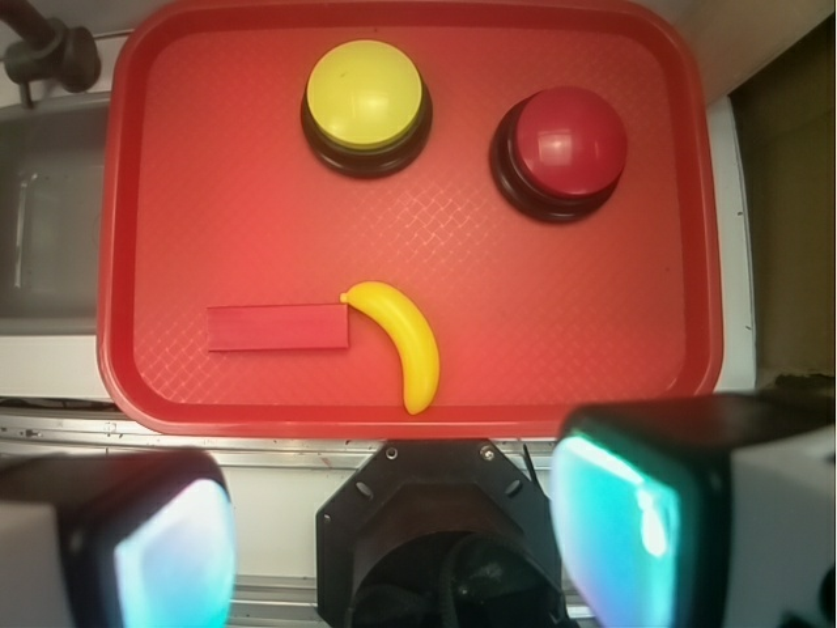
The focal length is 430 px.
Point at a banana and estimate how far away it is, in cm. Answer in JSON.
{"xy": [404, 344], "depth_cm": 26.7}
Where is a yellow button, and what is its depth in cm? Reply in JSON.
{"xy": [366, 94], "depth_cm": 25.3}
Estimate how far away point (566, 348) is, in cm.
28.3
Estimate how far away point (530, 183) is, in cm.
26.5
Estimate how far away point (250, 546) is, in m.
0.300
